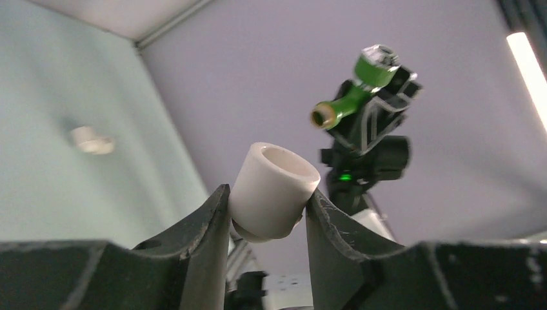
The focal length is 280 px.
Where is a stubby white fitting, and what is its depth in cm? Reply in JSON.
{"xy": [278, 179], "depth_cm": 11.8}
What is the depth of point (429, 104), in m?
0.77
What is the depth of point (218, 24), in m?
0.86
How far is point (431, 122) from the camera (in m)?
0.77
